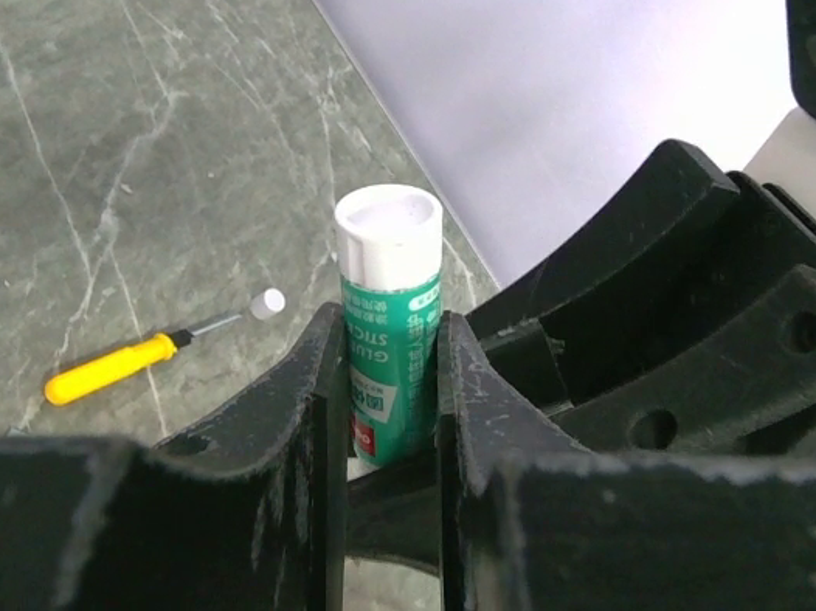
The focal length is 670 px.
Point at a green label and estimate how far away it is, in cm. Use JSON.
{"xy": [391, 320], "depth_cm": 12.0}
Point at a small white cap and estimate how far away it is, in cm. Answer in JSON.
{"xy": [388, 214], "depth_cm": 11.7}
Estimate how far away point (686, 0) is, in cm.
64.1
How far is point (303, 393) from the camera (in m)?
0.094
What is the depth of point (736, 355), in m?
0.129
